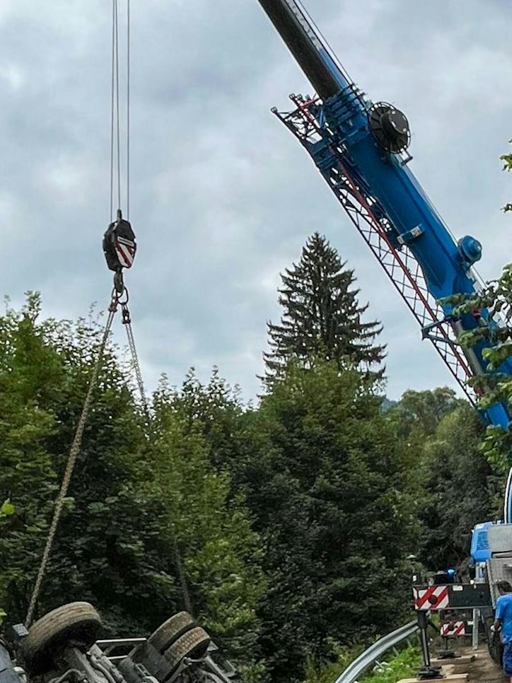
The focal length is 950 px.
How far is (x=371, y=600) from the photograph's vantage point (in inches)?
847

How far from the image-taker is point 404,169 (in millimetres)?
14337

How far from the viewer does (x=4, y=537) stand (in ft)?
43.0

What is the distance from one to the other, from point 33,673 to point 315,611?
12584 mm

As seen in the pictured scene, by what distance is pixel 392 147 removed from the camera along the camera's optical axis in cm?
1416

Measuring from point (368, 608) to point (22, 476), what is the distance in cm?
1058

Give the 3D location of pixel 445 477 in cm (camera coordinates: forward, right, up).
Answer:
(3655, 727, -524)

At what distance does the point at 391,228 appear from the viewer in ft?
47.5

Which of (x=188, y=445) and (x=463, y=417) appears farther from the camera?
(x=463, y=417)

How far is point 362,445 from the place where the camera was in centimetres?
2374

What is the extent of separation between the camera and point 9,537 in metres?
13.1

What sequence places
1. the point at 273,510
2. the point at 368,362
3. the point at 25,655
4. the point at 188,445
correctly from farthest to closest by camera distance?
the point at 368,362 → the point at 273,510 → the point at 188,445 → the point at 25,655

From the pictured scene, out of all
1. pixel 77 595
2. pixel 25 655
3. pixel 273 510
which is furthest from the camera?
pixel 273 510

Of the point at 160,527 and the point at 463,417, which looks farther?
the point at 463,417

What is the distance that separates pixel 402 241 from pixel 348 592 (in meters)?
10.3

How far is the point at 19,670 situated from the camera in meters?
7.67

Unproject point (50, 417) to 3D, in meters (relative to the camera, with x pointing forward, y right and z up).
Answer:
(14.03, -3.05, -1.13)

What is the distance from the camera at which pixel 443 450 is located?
37.6 meters

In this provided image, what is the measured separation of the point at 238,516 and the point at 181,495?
10.6 ft

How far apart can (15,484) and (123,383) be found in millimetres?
3029

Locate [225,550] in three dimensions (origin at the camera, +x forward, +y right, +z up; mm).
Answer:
(16775, -550, -3726)

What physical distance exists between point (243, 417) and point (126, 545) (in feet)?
30.8

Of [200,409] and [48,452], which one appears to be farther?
[200,409]
